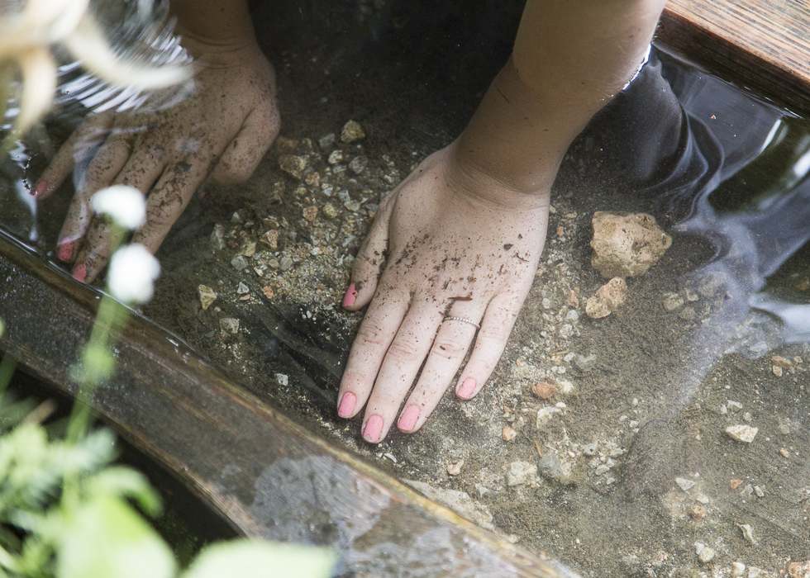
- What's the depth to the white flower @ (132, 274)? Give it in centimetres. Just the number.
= 32.2
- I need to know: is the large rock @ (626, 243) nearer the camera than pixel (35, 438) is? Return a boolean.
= False
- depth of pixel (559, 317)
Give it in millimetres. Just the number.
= 333
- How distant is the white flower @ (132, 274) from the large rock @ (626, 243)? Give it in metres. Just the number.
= 0.253
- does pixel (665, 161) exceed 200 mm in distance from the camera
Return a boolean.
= True
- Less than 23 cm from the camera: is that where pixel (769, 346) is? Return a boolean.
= False
